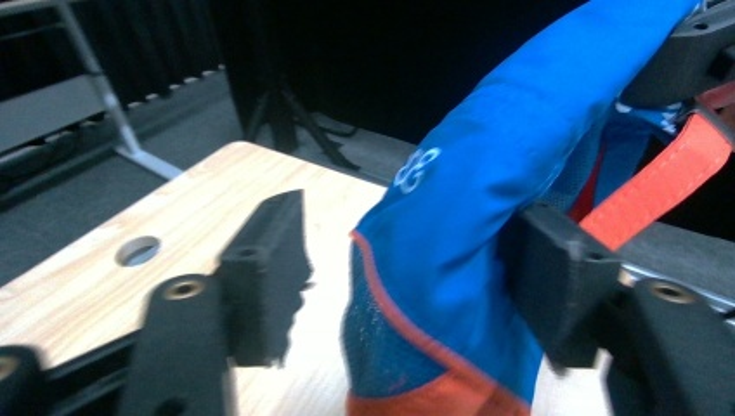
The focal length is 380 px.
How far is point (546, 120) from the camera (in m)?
0.093
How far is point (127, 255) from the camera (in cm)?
44.7
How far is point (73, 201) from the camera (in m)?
1.493
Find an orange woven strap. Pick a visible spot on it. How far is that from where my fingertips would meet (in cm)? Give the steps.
Where the fingertips would meet: at (399, 233), depth ≈ 11.4 cm
Orange woven strap: at (692, 158), depth ≈ 10.3 cm
Ahead = object depth − fingertip depth = 10.3 − 11.4 = -1.1 cm
Right of the fingertips ≈ 8.0 cm
Down from the fingertips ≈ -2.1 cm
Distance = √(ahead² + right² + down²) = √((-1.1)² + 8.0² + (-2.1)²) = 8.3 cm
